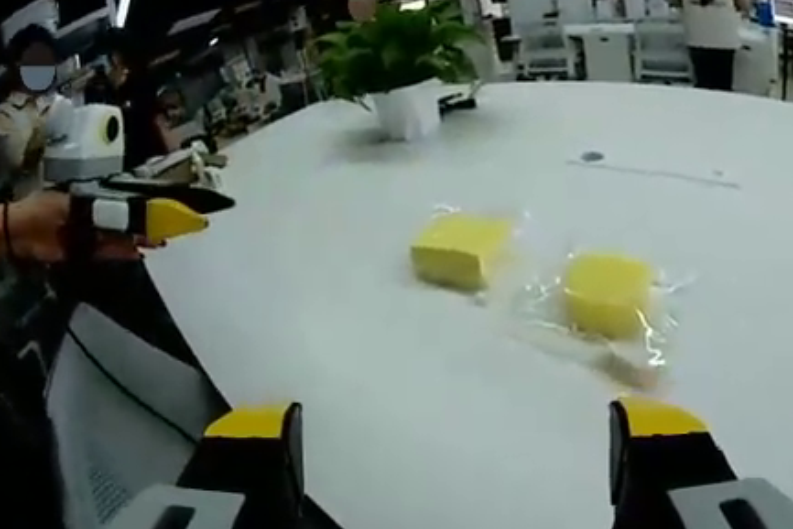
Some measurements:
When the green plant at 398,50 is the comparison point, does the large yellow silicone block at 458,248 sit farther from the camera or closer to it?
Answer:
Closer.
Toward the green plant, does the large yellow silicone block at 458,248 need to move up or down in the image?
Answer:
Up.
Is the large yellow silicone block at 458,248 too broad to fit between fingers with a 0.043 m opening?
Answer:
Yep.
